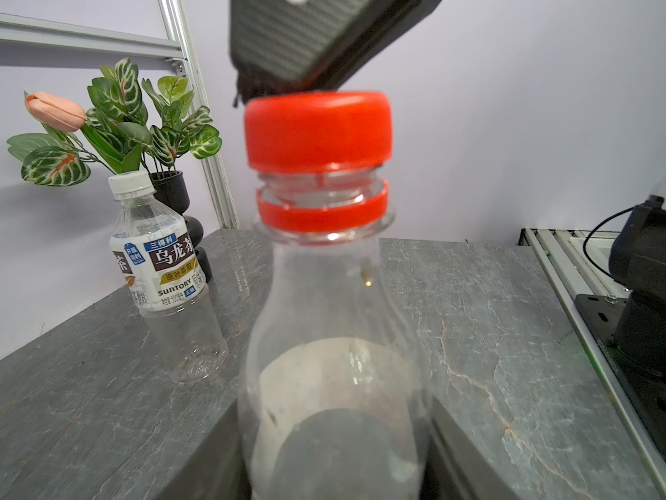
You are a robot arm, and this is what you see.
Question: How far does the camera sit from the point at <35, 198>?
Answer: Depth: 431 millimetres.

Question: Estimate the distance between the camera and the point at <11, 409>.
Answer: It's 307 millimetres away.

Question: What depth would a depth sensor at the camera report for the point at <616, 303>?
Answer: I'd estimate 343 millimetres.

